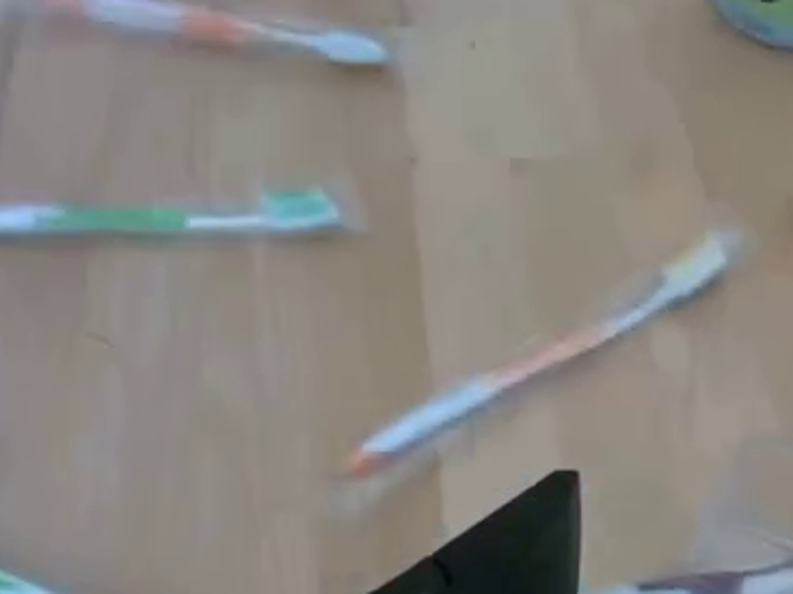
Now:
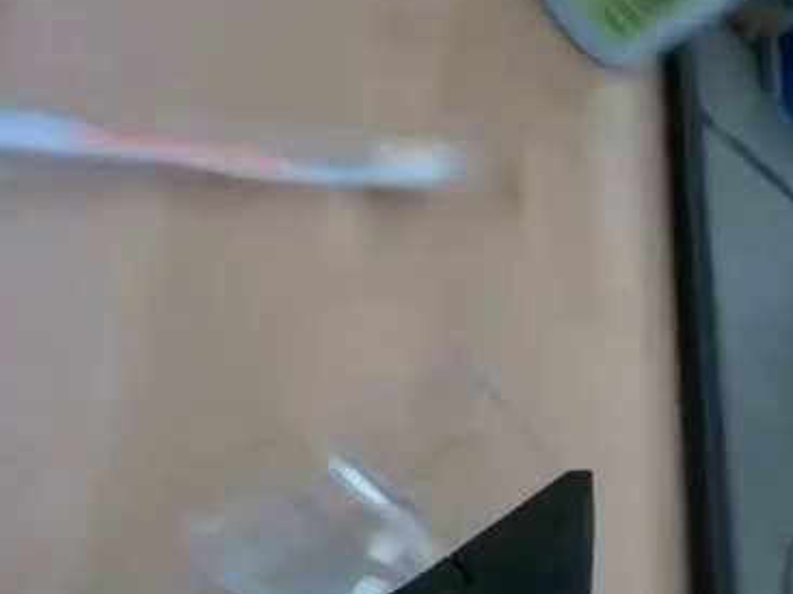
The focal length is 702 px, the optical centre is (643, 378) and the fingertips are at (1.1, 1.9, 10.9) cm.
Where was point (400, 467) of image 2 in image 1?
[791, 525]
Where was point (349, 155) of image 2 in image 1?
[647, 288]
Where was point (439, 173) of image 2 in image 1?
[725, 257]
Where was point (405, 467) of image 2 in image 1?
out of view
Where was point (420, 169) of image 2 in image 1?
[707, 263]
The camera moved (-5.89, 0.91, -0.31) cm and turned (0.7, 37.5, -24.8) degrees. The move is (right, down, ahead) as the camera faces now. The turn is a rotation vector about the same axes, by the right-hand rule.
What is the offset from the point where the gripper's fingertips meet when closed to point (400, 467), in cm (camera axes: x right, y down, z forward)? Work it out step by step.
Same point in image 1: (791, 525)
Lens distortion: small
Corrected for the turn = (791, 525) rotated by (-0.7, -37.5, 24.8) degrees = (230, 497)
Shift in x = 230 − 400 = -170 px
Pixels from centre = 230 − 643 = -413 px
Depth = (focal length × move right − pixels from centre × move ahead) ÷ shift = (702 × (-5.89) − (-413) × (-0.31)) ÷ (-170) = (-4134.78 − 128.03) ÷ (-170) = -4262.81 ÷ (-170) = 25.1 cm
Right of the camera = (x − centre x) × depth ÷ focal length = (400 − 643) × 25.1 ÷ 702 = -8.7 cm
Down from the camera = (y − centre y) × depth ÷ focal length = (467 − 378) × 25.1 ÷ 702 = 3.2 cm
Offset = (right, down, depth) − fingertips = (-8.7, 3.2, 25.1) − (1.1, 1.9, 10.9) = (-9.8, 1.3, 14.2) cm
Between the fingers? no
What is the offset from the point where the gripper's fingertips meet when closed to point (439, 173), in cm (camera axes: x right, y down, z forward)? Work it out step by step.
Same point in image 1: (725, 257)
Lens distortion: small
Corrected for the turn = (725, 257) rotated by (-0.7, -37.5, 24.8) degrees = (294, 193)
Shift in x = 294 − 439 = -145 px
Pixels from centre = 294 − 643 = -349 px
Depth = (focal length × move right − pixels from centre × move ahead) ÷ shift = (702 × (-5.89) − (-349) × (-0.31)) ÷ (-145) = (-4134.78 − 108.19) ÷ (-145) = -4242.97 ÷ (-145) = 29.3 cm
Right of the camera = (x − centre x) × depth ÷ focal length = (439 − 643) × 29.3 ÷ 702 = -8.5 cm
Down from the camera = (y − centre y) × depth ÷ focal length = (173 − 378) × 29.3 ÷ 702 = -8.6 cm
Offset = (right, down, depth) − fingertips = (-8.5, -8.6, 29.3) − (1.1, 1.9, 10.9) = (-9.6, -10.5, 18.4) cm
Between the fingers? no
